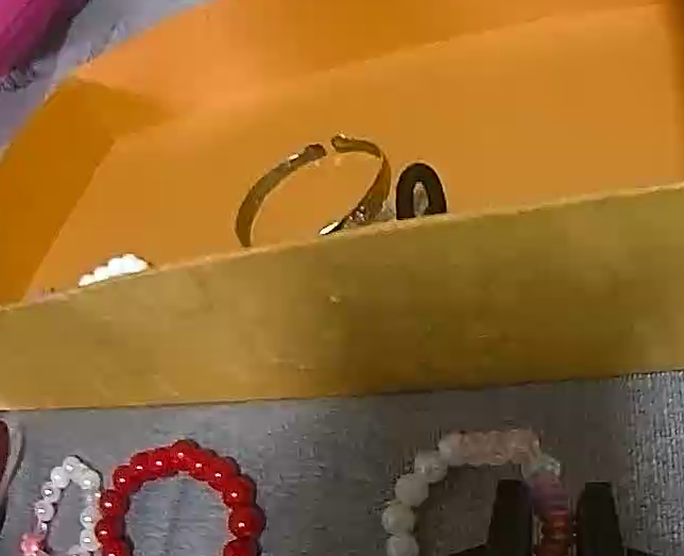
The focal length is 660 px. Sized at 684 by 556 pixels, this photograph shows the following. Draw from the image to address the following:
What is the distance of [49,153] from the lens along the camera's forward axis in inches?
14.51

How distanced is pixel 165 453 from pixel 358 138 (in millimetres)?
136

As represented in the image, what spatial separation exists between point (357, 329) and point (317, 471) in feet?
0.148

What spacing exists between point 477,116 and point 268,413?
13.7cm

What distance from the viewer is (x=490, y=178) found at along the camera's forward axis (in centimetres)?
21.7

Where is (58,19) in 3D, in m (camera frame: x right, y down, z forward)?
(-0.297, -0.250, 0.573)

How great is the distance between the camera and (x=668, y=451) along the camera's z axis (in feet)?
0.434

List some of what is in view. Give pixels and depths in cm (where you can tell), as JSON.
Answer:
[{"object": "pink-white bead bracelet", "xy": [62, 518]}, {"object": "dark ring", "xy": [417, 189]}, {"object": "red bead bracelet", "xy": [177, 529]}, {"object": "open orange box", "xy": [430, 314], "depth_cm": 14.4}, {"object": "gold bangle", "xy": [310, 185]}]

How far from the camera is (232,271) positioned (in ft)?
0.490

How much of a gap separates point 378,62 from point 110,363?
0.196 meters

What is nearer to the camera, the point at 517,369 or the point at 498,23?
the point at 517,369

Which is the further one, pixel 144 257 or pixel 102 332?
pixel 144 257

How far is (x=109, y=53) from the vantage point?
0.361 m

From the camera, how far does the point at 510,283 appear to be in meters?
0.130

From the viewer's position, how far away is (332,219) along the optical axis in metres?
0.236

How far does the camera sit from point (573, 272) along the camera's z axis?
123mm

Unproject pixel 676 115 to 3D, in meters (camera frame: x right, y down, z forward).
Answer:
(0.112, -0.059, 0.199)

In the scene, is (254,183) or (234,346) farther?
(254,183)
